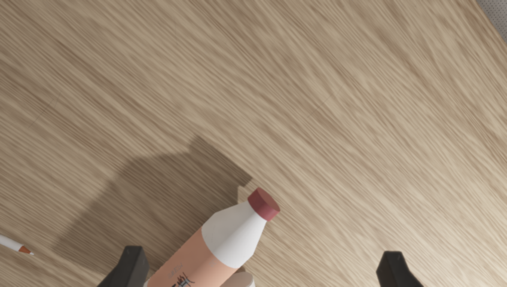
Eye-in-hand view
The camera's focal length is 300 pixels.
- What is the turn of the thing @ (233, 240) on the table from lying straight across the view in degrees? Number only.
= 46
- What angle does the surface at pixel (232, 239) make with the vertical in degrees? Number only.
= 61
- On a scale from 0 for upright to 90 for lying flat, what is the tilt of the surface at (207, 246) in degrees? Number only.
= 48
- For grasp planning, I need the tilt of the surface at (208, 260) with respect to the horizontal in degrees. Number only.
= 20
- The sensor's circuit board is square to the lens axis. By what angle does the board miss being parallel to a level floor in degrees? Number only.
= 17
